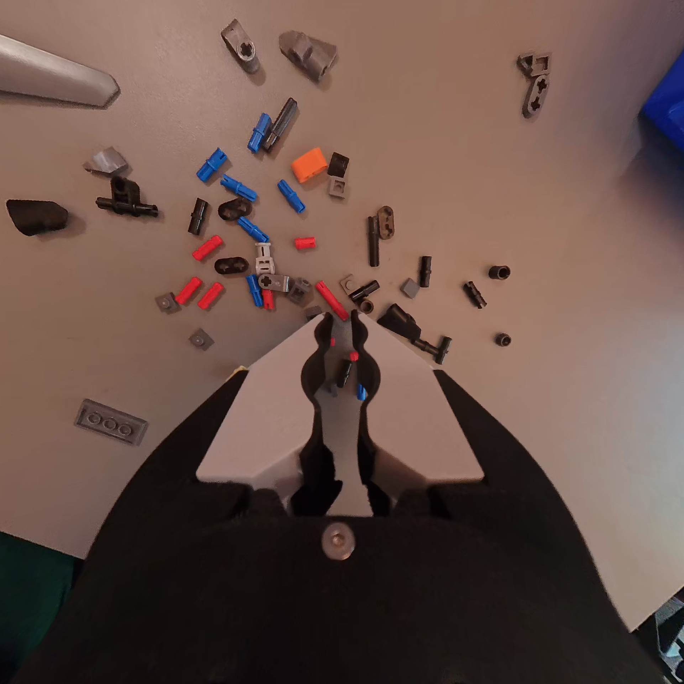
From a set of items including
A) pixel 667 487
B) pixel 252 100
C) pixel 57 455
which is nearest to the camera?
pixel 252 100

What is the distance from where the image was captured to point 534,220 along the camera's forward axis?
0.501 feet

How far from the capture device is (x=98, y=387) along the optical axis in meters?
0.153

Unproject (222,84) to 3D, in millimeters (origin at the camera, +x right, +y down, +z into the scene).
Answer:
(-52, -111, 124)

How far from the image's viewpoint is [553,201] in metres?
0.151

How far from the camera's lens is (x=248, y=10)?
118 mm

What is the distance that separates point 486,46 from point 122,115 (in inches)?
6.45

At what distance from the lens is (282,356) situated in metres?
0.100

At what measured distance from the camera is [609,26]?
0.132m

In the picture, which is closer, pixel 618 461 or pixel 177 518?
pixel 177 518

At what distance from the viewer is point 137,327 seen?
14.7 cm

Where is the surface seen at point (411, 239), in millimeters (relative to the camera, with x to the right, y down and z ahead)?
(36, -53, 149)

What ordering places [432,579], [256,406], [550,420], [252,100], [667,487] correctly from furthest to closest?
1. [667,487]
2. [550,420]
3. [252,100]
4. [256,406]
5. [432,579]

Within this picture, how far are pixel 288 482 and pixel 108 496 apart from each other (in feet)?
0.561

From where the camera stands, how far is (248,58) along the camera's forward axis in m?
0.116

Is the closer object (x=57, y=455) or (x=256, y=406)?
(x=256, y=406)

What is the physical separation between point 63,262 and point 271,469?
152 mm

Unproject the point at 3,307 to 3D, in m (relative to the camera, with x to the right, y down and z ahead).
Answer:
(-0.163, -0.017, 0.138)

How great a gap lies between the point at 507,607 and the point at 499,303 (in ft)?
0.493

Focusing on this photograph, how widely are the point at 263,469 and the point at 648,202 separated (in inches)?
9.05

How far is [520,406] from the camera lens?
0.598 feet

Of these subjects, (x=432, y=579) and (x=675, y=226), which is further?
(x=675, y=226)

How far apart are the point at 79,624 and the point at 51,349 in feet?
0.505
